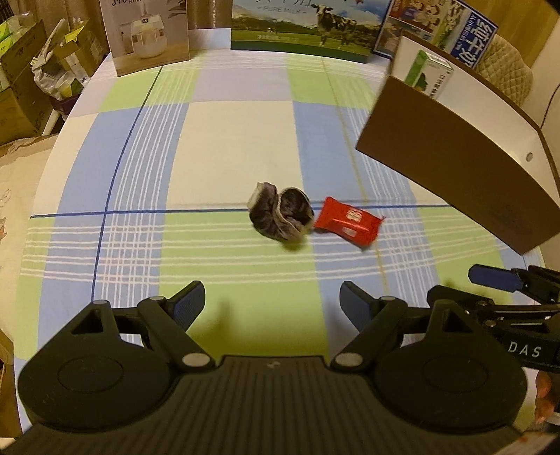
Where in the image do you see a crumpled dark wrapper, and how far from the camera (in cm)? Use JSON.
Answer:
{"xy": [280, 213], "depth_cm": 20.9}

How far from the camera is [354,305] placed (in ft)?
0.399

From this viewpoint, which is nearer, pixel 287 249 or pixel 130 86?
pixel 287 249

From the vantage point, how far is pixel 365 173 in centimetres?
30.4

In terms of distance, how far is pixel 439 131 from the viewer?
23.0cm

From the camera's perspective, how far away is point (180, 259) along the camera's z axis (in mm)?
232

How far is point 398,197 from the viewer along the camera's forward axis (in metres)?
0.293

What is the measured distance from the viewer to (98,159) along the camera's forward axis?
0.269m

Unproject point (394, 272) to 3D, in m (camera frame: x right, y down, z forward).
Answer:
(0.127, 0.052, 0.250)

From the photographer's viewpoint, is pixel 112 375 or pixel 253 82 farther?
pixel 253 82

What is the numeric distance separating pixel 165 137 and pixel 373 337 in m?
0.311

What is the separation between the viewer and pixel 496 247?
0.279 meters

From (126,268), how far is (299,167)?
216 millimetres

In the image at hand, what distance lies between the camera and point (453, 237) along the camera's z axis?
0.911 feet

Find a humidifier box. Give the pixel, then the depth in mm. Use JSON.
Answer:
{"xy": [147, 35], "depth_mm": 299}

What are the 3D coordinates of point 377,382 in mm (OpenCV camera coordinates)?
(24, 38, 49)

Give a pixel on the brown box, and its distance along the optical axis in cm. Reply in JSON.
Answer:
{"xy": [455, 168], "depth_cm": 25.4}

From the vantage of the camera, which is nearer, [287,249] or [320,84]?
[287,249]

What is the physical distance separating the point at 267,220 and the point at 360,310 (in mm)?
137

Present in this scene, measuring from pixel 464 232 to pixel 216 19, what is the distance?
0.612 m

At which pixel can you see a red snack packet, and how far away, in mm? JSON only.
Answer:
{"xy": [346, 224], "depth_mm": 242}
